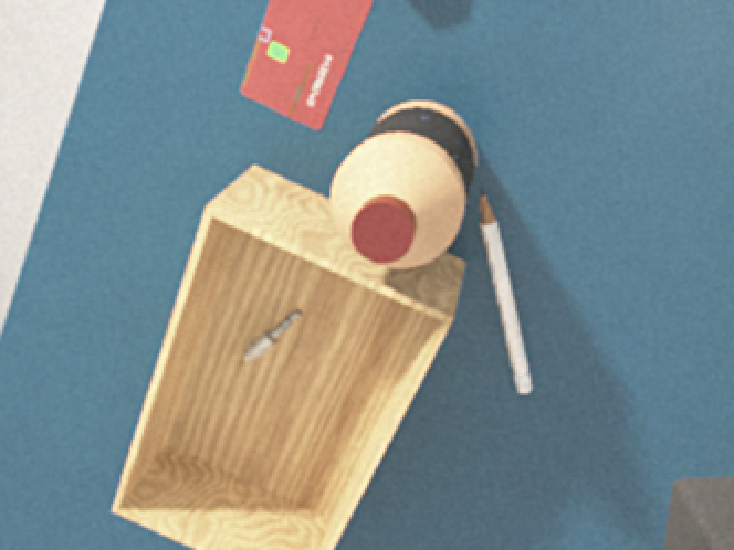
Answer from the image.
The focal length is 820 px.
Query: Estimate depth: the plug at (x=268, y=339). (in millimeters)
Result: About 561 mm.
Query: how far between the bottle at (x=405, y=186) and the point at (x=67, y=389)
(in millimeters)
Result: About 367 mm.
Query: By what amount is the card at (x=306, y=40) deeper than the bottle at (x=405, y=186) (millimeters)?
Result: About 99 mm.
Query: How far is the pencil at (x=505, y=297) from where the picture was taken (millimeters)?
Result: About 522 mm.
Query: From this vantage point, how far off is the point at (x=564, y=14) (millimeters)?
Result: About 464 mm.
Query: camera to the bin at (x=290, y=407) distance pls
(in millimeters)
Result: About 592 mm.
